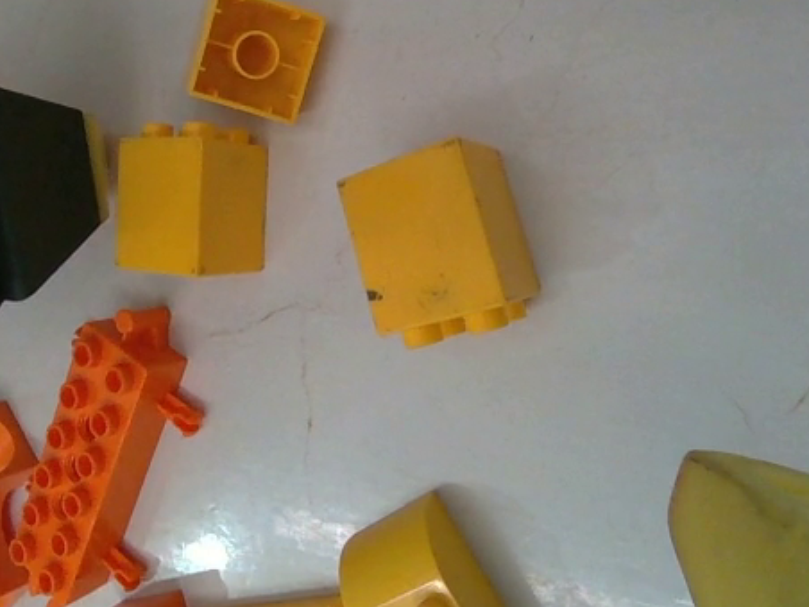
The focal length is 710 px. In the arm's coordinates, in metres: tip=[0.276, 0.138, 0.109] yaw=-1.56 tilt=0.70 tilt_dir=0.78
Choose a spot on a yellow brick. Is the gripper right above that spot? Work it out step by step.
Yellow brick: at (432, 213)
Going straight down, the gripper lands at: (516, 369)
Gap right in the picture ≈ -0.011 m
Gap up in the picture ≈ 0.038 m
Picture right, in the arm's axes = (cos(yaw), sin(yaw)) = (cos(-1.56), sin(-1.56)) = (0.011, -1.000)
Picture up, in the arm's axes = (-sin(yaw), cos(yaw)) = (1.000, 0.011)
Move = gap right * picture right + gap up * picture up = -0.011 * (0.011, -1.000) + 0.038 * (1.000, 0.011) = (0.038, 0.011) m
Target = tip + move = (0.276, 0.138) + (0.038, 0.011) = (0.314, 0.149) m
Length of the move = sqrt(0.038^2 + 0.011^2) = 0.040 m
Lined up (within 0.02 m)? 0.040 >= 0.02, so no
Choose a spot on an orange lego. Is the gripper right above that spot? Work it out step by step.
Orange lego: at (122, 387)
Going straight down, the gripper lands at: (516, 369)
Gap right in the picture ≈ -0.115 m
Gap up in the picture ≈ -0.015 m
Picture right, in the arm's axes = (cos(yaw), sin(yaw)) = (cos(-1.56), sin(-1.56)) = (0.011, -1.000)
Picture up, in the arm's axes = (-sin(yaw), cos(yaw)) = (1.000, 0.011)
Move = gap right * picture right + gap up * picture up = -0.115 * (0.011, -1.000) + (-0.015) * (1.000, 0.011) = (-0.016, 0.115) m
Target = tip + move = (0.276, 0.138) + (-0.016, 0.115) = (0.260, 0.253) m
Length of the move = sqrt((-0.016)^2 + 0.115^2) = 0.116 m
Lined up (within 0.02 m)? 0.116 >= 0.02, so no
